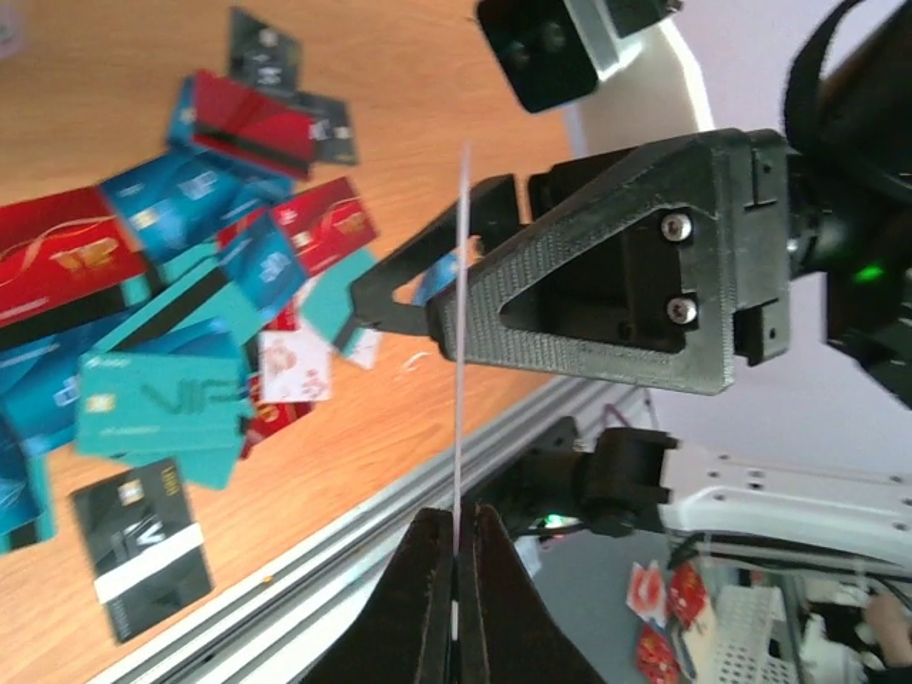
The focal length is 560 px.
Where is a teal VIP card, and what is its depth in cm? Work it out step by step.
Pixel: (144, 402)
Edges: (79, 403), (248, 403)
Size in the image = 248 - 79 = 169 px
True size: about 9.2 cm
Distance from the camera = focal length * true size / size in the image = 560 * 9.2 / 169 = 30.5 cm
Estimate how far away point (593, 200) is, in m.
0.133
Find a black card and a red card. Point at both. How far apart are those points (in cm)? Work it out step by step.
Black card: pixel (140, 533), depth: about 30.4 cm
Red card: pixel (67, 250), depth: about 29.2 cm
Offset in the image plane: about 15.7 cm
Depth offset = 30.4 - 29.2 = 1.2 cm
Distance = sqrt(offset in the image plane^2 + depth offset^2) = sqrt(15.7^2 + 1.2^2) = 15.7 cm
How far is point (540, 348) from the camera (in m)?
0.136
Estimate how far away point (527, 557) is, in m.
0.547
